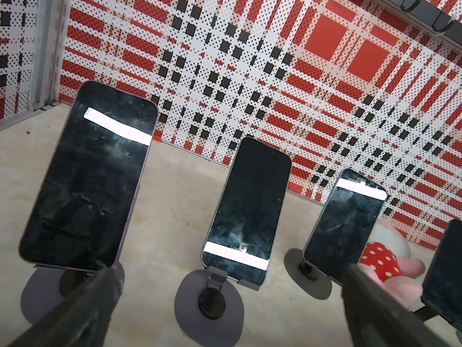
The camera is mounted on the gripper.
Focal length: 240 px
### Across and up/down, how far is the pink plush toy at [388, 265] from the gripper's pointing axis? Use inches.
right: 10.4 inches / down: 9.9 inches

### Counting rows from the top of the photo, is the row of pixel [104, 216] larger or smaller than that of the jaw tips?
smaller

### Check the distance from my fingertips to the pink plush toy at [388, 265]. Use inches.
16.5 inches

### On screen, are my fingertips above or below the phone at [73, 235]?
below

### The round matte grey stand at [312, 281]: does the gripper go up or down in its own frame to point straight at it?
down

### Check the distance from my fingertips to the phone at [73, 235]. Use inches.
6.4 inches

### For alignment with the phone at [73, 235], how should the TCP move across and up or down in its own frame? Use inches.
left: 4.9 inches / down: 2.4 inches

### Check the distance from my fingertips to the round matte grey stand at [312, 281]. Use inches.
13.8 inches

